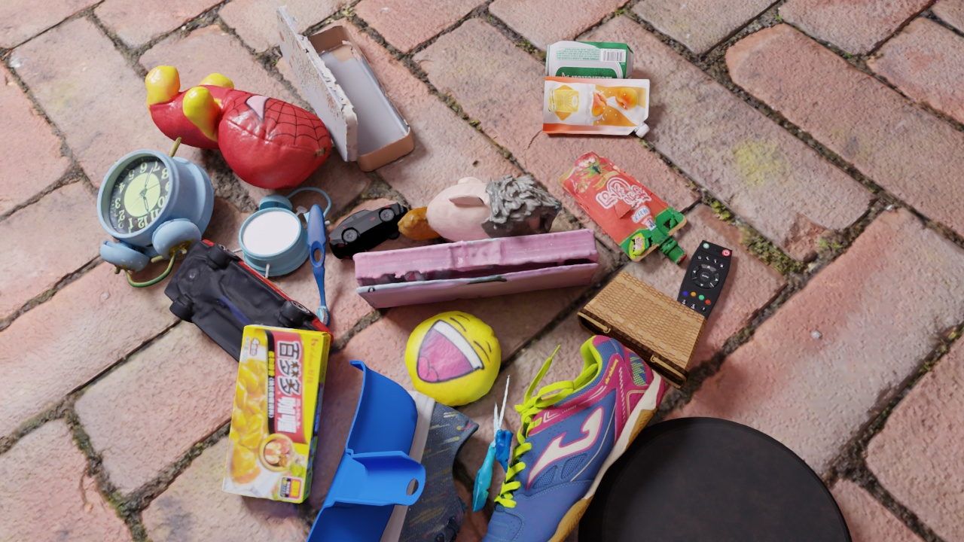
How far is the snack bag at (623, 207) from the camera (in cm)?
73.7
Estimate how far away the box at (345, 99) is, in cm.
82.4
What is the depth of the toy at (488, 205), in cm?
70.5
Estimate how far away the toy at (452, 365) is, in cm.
66.6
